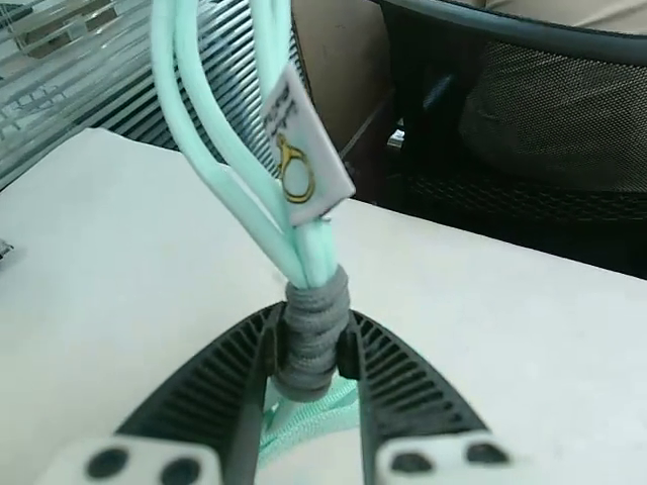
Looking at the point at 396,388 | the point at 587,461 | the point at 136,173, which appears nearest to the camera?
the point at 396,388

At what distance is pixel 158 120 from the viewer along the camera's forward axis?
2.810ft

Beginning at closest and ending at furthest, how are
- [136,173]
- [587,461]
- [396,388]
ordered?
[396,388] → [587,461] → [136,173]

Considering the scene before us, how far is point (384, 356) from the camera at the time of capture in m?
0.111

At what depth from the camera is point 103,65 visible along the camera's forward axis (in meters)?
0.753

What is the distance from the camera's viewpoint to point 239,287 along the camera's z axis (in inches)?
18.26

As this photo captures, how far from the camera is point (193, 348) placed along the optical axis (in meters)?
0.424

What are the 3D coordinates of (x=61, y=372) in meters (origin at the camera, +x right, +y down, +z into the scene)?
(-0.249, 0.119, 0.419)

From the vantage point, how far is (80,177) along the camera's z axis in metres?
0.598

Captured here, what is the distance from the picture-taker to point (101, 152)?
62.9cm

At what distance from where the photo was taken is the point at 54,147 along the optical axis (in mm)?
663

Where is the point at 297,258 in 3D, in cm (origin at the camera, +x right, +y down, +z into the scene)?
(-1.0, 0.4, 12.8)

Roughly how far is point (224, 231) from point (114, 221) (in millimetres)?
138

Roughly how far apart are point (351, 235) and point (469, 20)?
0.248 m

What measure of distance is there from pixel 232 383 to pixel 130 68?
84.0 centimetres

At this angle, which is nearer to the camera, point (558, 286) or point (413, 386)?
point (413, 386)

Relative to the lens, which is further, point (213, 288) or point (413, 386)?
point (213, 288)

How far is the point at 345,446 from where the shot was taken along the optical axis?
1.178ft

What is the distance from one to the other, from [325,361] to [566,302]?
37.2 cm

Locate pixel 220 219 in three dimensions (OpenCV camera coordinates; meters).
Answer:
(-0.130, -0.027, 0.527)

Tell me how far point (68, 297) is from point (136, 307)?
0.262 ft

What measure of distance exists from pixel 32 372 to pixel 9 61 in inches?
18.09

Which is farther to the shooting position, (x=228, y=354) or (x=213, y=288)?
(x=213, y=288)
